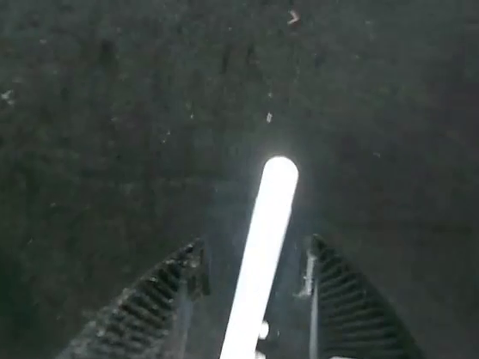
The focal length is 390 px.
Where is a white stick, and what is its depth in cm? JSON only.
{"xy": [279, 179], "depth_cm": 13.6}
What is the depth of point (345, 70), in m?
0.129
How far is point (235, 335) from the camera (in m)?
0.154
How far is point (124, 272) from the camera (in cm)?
14.9
